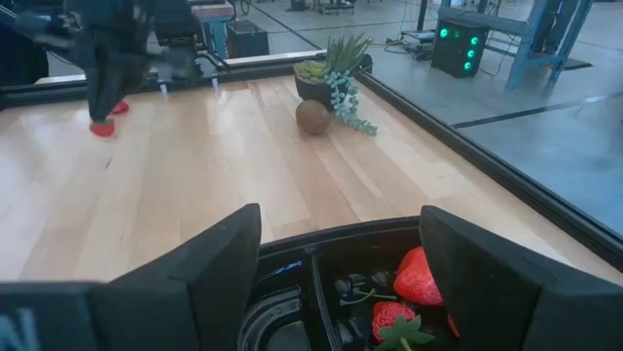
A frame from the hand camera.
**Question:** Depth reading at the black tupperware at x=291, y=243?
Options: 14.9 inches | 10.0 inches | 33.2 inches | 22.2 inches
**Answer:** 10.0 inches

**Question:** How far is the point at x=321, y=84 to the black tupperware at x=291, y=243?
Options: 3.1 inches | 5.0 inches | 8.3 inches | 13.6 inches
**Answer:** 13.6 inches

**Question:** need distance the brown round fruit at x=311, y=116 to the point at x=550, y=261
Options: 30.9 inches | 5.4 inches | 9.6 inches | 17.3 inches
**Answer:** 17.3 inches

**Question:** What's the distance between the point at x=256, y=171 and the point at x=81, y=204?
Options: 14.6 inches | 4.7 inches | 8.3 inches
**Answer:** 8.3 inches

**Question:** how far is it the point at x=570, y=182 to the point at x=608, y=76
Options: 84.5 inches | 20.9 inches | 42.0 inches
**Answer:** 84.5 inches

**Question:** Estimate how far from the lens the brown round fruit at x=311, y=116 is.
Options: 31.9 inches | 19.2 inches | 11.6 inches | 52.8 inches
**Answer:** 19.2 inches

